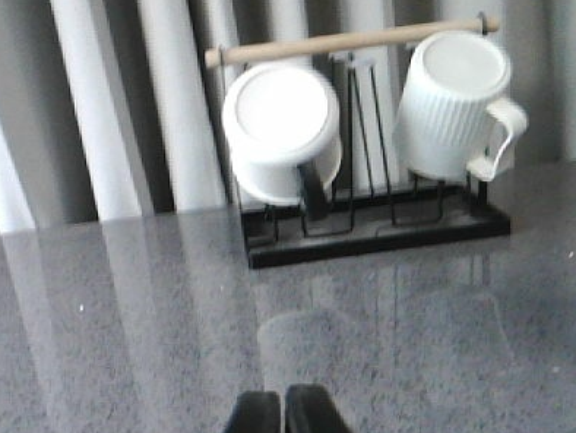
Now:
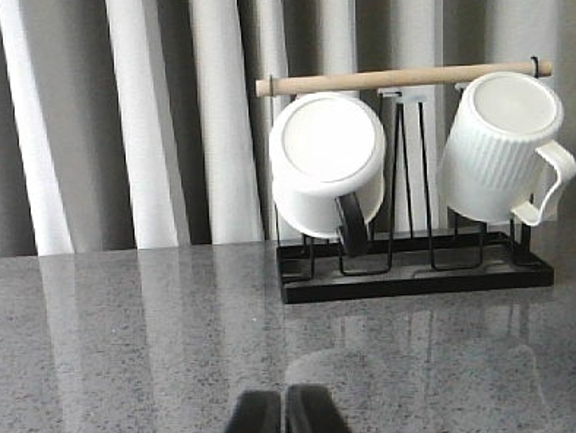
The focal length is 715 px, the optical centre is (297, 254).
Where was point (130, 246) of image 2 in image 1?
[93, 218]
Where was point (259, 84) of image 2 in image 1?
[209, 55]
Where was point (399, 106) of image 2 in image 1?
[351, 70]
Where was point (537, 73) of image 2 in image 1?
[484, 30]
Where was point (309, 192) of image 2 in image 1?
[266, 163]
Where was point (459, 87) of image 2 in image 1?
[409, 46]
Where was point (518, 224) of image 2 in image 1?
[474, 180]
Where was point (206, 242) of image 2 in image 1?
[170, 210]
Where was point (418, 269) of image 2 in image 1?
[381, 226]
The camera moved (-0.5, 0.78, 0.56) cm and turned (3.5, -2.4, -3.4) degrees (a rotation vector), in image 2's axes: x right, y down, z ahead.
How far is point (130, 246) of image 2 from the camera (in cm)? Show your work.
In image 1: (93, 218)
Lens distortion: small
Corrected for the turn = (93, 218) rotated by (-3.5, 2.4, 3.4) degrees = (126, 251)
Parallax in y = 251 - 246 = 5 px, too small to triangulate
Depth by eye ≈ 82.7 cm
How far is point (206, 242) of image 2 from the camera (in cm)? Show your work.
In image 1: (170, 210)
Lens distortion: small
Corrected for the turn = (170, 210) rotated by (-3.5, 2.4, 3.4) degrees = (202, 247)
Parallax in y = 247 - 242 = 5 px, too small to triangulate
Depth by eye ≈ 81.4 cm
